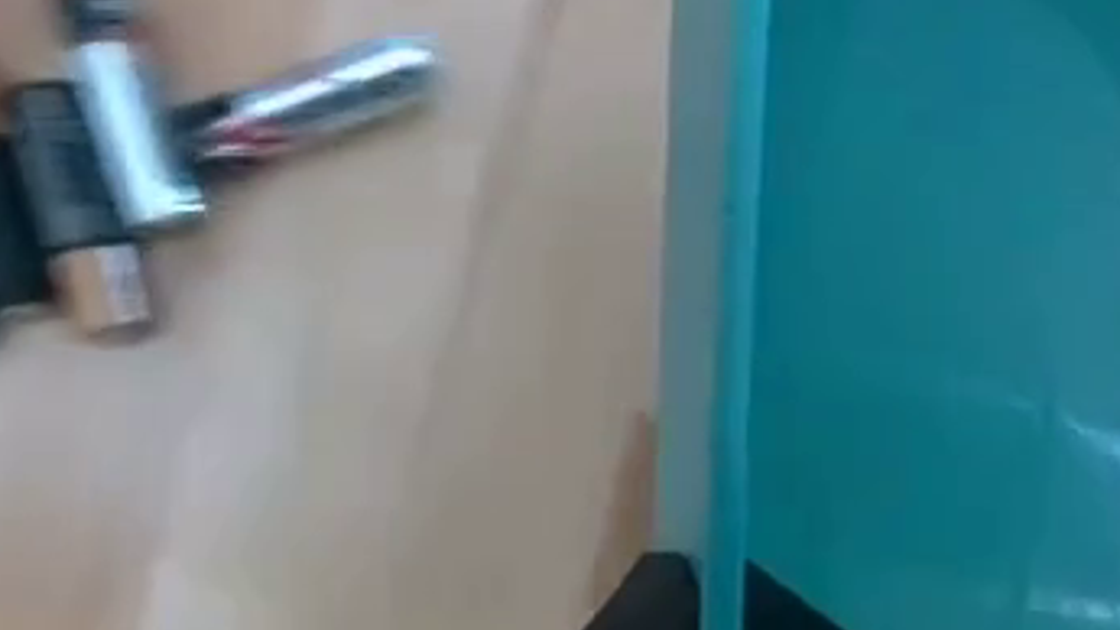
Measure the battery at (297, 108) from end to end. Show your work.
Actual size: about 5.2 cm
Opposite edges: (182, 149), (436, 59)
Size in the image = sqrt((436 - 182)^2 + (149 - 59)^2) = 269 px
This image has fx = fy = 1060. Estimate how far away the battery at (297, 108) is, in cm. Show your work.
Depth = focal length * actual size / size in the image = 1060 * 5.2 / 269 = 20.5 cm
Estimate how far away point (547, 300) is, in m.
0.22
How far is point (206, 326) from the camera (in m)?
0.21
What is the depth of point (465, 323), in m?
0.22
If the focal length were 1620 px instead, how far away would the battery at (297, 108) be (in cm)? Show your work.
Depth = focal length * actual size / size in the image = 1620 * 5.2 / 269 = 31.3 cm
